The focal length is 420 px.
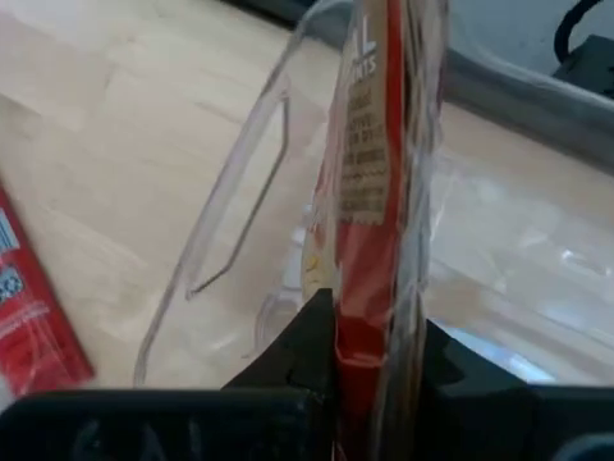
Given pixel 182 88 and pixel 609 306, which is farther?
pixel 182 88

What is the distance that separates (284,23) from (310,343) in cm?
22.1

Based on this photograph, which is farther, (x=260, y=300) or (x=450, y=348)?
(x=260, y=300)

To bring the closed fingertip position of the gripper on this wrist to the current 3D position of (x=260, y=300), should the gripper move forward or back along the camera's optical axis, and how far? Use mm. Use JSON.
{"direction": "forward", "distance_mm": 115}

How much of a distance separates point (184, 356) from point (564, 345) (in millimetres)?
197

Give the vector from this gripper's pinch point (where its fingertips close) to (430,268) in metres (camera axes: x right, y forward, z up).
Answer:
(0.055, 0.108, -0.001)

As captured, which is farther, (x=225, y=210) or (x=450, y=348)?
(x=225, y=210)

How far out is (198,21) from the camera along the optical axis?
248 mm

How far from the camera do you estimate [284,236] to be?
8.95 inches

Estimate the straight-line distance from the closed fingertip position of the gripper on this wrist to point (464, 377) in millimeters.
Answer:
50

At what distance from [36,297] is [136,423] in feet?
0.76

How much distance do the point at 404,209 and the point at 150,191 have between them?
0.644 feet

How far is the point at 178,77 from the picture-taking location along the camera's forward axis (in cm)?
24.5

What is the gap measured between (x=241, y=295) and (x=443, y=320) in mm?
107

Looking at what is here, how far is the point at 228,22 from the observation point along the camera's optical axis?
24.6cm

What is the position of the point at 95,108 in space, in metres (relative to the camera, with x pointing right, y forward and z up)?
(-0.128, 0.248, 0.074)

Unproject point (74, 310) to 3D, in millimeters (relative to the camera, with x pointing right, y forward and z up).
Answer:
(-132, 233, -46)

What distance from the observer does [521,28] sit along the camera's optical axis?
0.703ft

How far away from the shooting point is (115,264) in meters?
0.23

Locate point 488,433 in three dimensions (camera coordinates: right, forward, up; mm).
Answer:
(19, 44, -22)

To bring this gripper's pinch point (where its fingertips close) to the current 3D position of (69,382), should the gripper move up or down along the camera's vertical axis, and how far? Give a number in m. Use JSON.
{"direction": "down", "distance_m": 0.061}

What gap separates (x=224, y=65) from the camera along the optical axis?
24.3 centimetres

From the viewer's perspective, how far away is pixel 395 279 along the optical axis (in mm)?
75

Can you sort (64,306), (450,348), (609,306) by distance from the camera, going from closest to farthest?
1. (450,348)
2. (609,306)
3. (64,306)

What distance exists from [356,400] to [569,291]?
0.597ft

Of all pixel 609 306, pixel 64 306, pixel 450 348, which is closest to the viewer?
pixel 450 348

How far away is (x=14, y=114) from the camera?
252mm
